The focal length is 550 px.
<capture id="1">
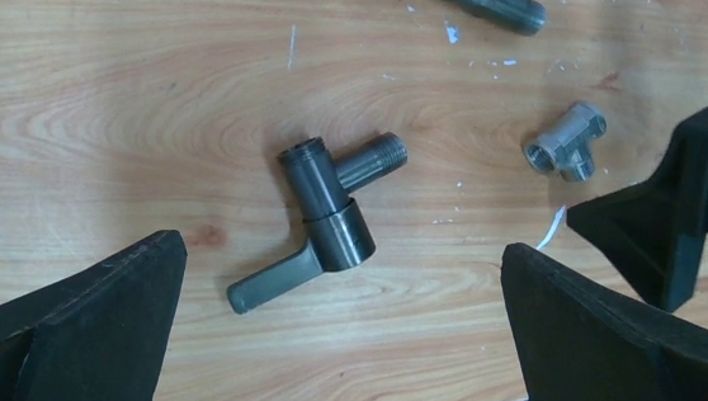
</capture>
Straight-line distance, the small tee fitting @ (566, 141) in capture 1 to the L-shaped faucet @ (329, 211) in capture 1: 5.9in.
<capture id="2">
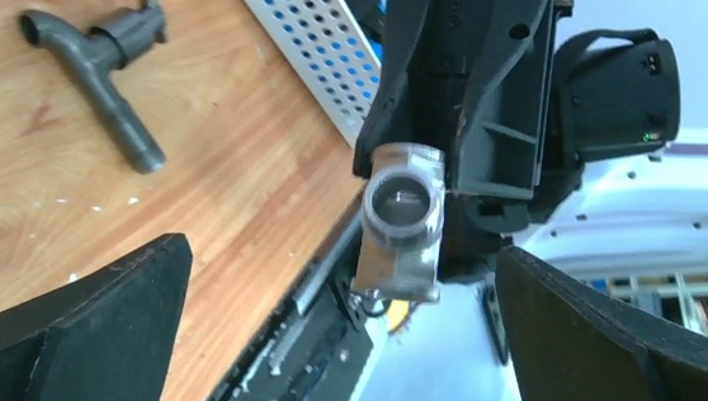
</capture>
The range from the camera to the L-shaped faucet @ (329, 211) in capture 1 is 10.6in.
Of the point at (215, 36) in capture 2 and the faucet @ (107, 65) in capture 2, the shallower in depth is the faucet @ (107, 65) in capture 2.
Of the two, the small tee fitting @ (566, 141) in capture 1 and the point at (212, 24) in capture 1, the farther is the small tee fitting @ (566, 141) in capture 1.
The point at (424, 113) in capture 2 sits 9.4in from the camera.
